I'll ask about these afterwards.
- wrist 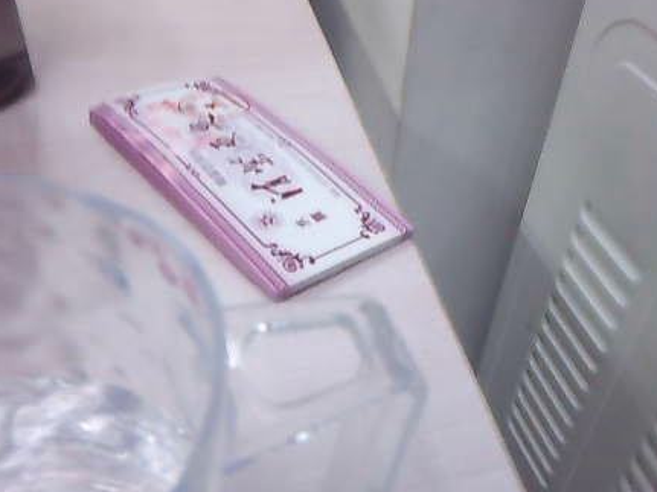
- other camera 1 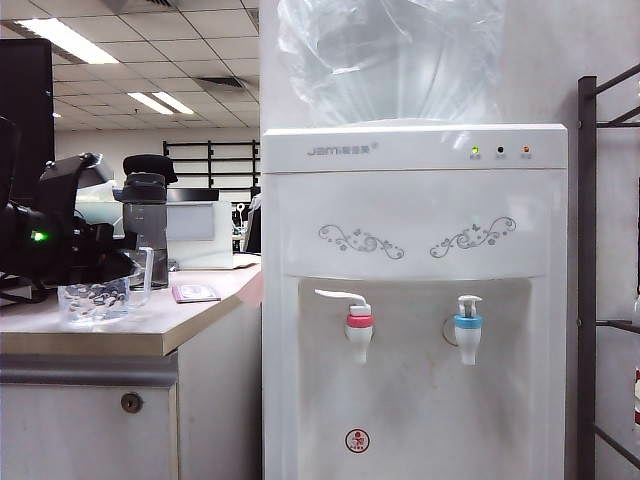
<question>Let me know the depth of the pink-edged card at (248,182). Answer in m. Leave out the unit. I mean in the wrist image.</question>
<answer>0.261</answer>
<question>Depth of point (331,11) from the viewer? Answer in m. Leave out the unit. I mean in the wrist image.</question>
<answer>0.501</answer>
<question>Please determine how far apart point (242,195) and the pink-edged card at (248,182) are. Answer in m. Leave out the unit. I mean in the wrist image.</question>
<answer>0.009</answer>
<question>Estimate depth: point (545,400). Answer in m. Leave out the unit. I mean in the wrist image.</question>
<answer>0.381</answer>
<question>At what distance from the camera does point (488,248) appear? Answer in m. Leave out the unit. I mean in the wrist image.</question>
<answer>0.430</answer>
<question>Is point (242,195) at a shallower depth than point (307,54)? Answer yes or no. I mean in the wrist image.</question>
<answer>Yes.</answer>
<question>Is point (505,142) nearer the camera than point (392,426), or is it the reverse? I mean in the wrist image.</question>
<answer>point (392,426)</answer>
